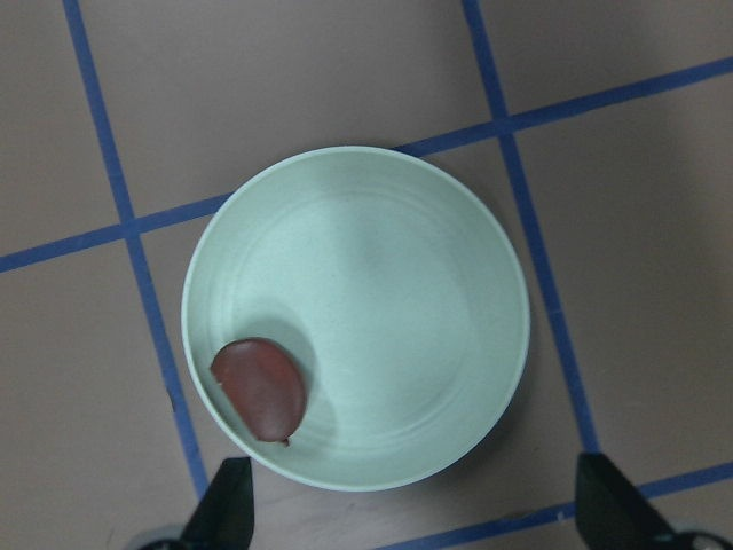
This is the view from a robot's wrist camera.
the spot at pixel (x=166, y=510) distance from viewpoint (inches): 13.3
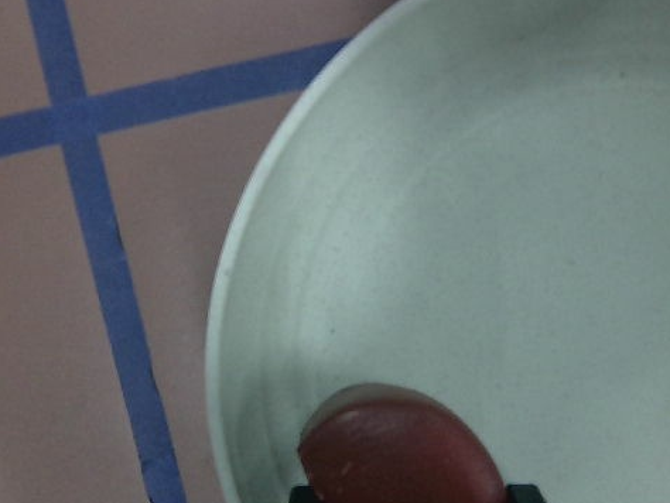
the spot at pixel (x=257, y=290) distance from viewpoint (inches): 6.0
